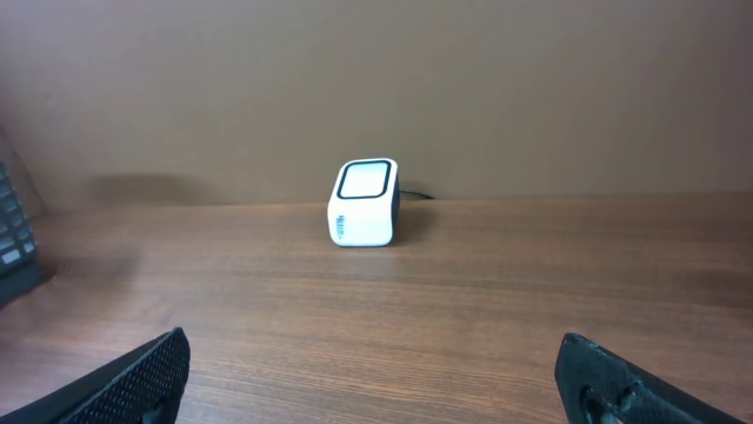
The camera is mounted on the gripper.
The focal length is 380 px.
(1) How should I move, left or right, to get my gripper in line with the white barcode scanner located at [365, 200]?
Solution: left
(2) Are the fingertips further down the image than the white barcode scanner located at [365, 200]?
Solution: yes
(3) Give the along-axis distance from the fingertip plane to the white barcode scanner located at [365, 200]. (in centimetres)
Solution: 40.3
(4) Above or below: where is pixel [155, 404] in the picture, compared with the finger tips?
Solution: below
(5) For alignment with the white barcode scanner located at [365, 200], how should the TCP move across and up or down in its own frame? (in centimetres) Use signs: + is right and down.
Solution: (-1.3, 13.1)
